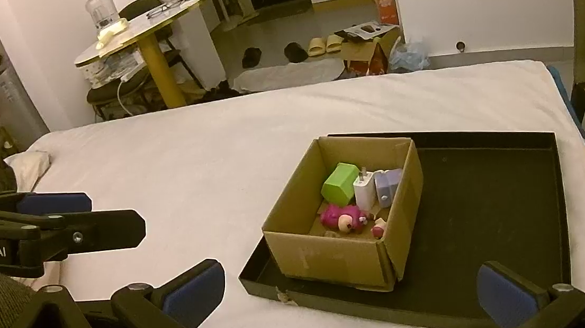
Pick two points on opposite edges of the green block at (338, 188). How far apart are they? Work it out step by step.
Real span ≈ 6.2 cm
Edges: (335, 203), (344, 163)
Span in pixels = √((344 − 335)² + (203 − 163)²) = 41 px
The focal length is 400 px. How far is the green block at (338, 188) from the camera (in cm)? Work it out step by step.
Distance from the camera = focal length × real span / span in pixels = 400 × 6.2 / 41 = 60.5 cm
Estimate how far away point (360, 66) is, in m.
1.87
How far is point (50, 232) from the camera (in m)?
0.13
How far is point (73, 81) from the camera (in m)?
1.62
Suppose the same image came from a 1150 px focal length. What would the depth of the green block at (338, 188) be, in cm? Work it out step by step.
Distance from the camera = focal length × real span / span in pixels = 1150 × 6.2 / 41 = 173.9 cm
